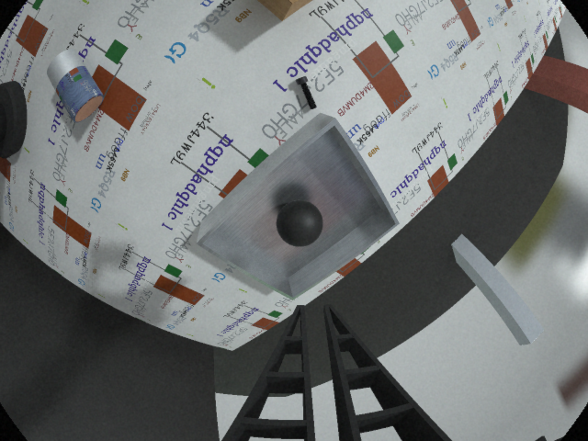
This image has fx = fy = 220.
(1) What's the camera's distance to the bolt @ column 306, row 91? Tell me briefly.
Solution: I'd estimate 14.8 cm.
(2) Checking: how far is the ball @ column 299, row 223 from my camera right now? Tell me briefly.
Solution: 17.5 cm or so.
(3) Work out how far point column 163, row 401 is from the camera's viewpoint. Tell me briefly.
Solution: About 25.3 cm.
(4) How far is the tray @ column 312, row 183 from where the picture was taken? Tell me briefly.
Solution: 20.0 cm.
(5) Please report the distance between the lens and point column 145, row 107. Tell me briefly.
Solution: Depth: 12.9 cm.
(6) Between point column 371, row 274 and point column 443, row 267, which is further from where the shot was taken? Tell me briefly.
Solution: I think point column 443, row 267.
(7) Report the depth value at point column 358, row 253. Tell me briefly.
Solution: The depth is 22.2 cm.
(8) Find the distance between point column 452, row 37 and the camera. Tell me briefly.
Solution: Somewhere near 12.8 cm.
